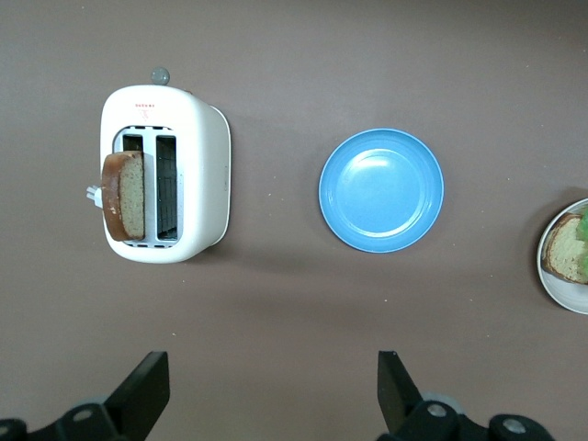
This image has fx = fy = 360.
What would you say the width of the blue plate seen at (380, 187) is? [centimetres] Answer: Approximately 19.7 cm.
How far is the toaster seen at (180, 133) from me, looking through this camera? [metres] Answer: It's roughly 0.428 m from the lens.
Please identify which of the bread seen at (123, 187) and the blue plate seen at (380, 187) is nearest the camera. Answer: Looks like the bread.
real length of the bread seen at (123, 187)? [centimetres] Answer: close to 9.9 cm
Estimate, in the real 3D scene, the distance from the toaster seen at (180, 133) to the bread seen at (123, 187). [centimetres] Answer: roughly 9.4 cm
